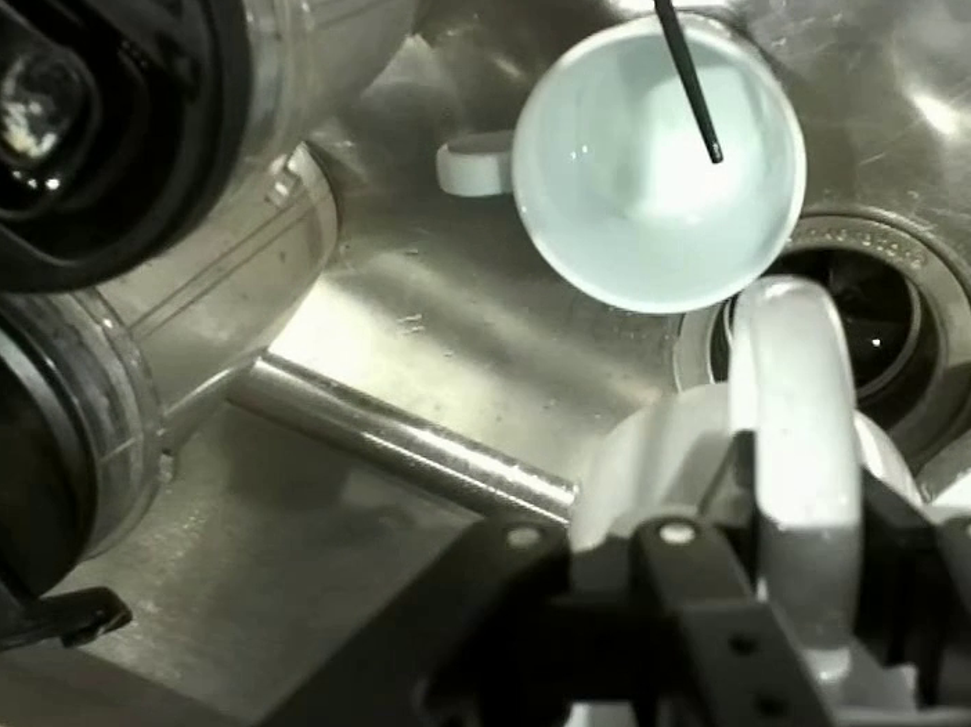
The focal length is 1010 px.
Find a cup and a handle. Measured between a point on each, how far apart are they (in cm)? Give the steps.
Cup: pixel (659, 227), depth ≈ 35.6 cm
Handle: pixel (475, 172), depth ≈ 31.8 cm
Offset across the image ≈ 6.1 cm
Depth offset = 35.6 - 31.8 = 3.8 cm
Distance = √(offset across the image² + depth offset²) = √(6.1² + 3.8²) = 7.2 cm
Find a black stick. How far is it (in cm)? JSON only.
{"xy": [689, 82], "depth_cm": 28.3}
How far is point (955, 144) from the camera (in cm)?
35.1
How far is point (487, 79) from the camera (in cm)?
36.8
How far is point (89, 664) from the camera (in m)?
0.309
